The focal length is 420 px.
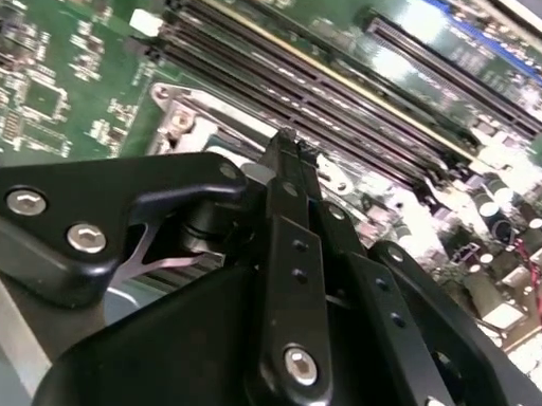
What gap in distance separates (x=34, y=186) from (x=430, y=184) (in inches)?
6.78

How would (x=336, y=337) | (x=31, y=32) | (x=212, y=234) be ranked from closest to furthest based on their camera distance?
(x=336, y=337) → (x=212, y=234) → (x=31, y=32)

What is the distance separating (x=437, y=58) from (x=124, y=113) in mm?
131

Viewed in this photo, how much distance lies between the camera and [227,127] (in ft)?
0.596

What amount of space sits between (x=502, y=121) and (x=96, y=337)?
0.576 feet

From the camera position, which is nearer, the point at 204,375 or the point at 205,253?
the point at 204,375

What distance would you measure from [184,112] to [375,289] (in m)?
0.119

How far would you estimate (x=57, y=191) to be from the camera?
76 millimetres

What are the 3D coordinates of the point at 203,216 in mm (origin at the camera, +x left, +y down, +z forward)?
(17, 3, 105)

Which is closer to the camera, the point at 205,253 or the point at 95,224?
the point at 95,224

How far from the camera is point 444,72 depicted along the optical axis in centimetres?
16.3

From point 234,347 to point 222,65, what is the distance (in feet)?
0.418

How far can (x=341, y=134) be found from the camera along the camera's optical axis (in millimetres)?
189

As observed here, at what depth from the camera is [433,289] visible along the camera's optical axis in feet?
0.365

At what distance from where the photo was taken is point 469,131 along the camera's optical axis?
7.42 inches

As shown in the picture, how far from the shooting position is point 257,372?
6.2 cm

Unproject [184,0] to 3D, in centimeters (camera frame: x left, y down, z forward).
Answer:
(3.1, -7.4, 14.8)

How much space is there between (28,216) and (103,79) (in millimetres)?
123

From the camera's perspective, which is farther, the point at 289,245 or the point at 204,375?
the point at 289,245

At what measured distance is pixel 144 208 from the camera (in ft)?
0.288

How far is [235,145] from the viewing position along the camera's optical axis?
18.6 cm

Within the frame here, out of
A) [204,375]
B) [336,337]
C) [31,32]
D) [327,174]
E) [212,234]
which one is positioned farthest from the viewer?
[327,174]

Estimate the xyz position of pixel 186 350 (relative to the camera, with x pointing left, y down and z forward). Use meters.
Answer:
(0.013, 0.023, 0.065)
